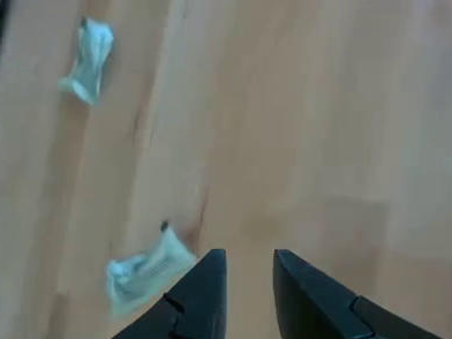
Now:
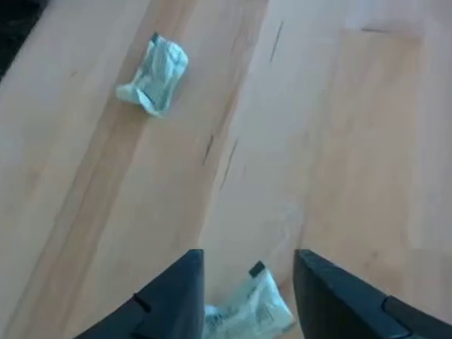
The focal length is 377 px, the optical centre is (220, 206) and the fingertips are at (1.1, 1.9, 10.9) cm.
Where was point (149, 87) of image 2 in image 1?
[83, 74]
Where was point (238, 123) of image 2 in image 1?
[155, 96]
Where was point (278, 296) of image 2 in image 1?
[180, 246]
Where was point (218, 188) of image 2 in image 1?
[144, 159]
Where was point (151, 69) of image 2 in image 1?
[83, 56]
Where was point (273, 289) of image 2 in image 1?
[174, 241]
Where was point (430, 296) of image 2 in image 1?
[310, 237]
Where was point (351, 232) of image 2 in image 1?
[245, 185]
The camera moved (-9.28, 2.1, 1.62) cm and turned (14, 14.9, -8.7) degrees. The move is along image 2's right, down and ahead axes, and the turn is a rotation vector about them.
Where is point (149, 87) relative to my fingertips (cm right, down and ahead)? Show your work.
Same point in image 1: (83, 74)
Lens distortion: small
With the camera's turn undone = (83, 74) rotated by (-14, -14.9, 8.7) degrees = (-11, 133)
Disparity in x = -11 - 149 = -160 px
Pixels from centre = -11 - 220 = -231 px
Depth = (focal length * move right - pixels from centre * move ahead) / disparity = (377 * (-9.28) - (-231) * 1.62) / (-160) = (-3498.56 - (-374.22)) / (-160) = -3124.34 / (-160) = 19.5 cm
Right of the camera = (x - centre x) * depth / focal length = (149 - 220) * 19.5 / 377 = -3.7 cm
Down from the camera = (y - centre y) * depth / focal length = (87 - 206) * 19.5 / 377 = -6.2 cm
Offset = (right, down, depth) - fingertips = (-3.7, -6.2, 19.5) - (1.1, 1.9, 10.9) = (-4.8, -8.1, 8.6) cm
Between the fingers? no
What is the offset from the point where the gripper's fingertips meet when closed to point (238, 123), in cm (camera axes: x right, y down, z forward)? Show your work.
Same point in image 1: (155, 96)
Lens distortion: small
With the camera's turn undone = (155, 96) rotated by (-14, -14.9, 8.7) degrees = (64, 170)
Disparity in x = 64 - 238 = -174 px
Pixels from centre = 64 - 220 = -156 px
Depth = (focal length * move right - pixels from centre * move ahead) / disparity = (377 * (-9.28) - (-156) * 1.62) / (-174) = (-3498.56 - (-252.72)) / (-174) = -3245.84 / (-174) = 18.7 cm
Right of the camera = (x - centre x) * depth / focal length = (238 - 220) * 18.7 / 377 = 0.9 cm
Down from the camera = (y - centre y) * depth / focal length = (123 - 206) * 18.7 / 377 = -4.1 cm
Offset = (right, down, depth) - fingertips = (0.9, -4.1, 18.7) - (1.1, 1.9, 10.9) = (-0.2, -6.0, 7.8) cm
Between the fingers? no
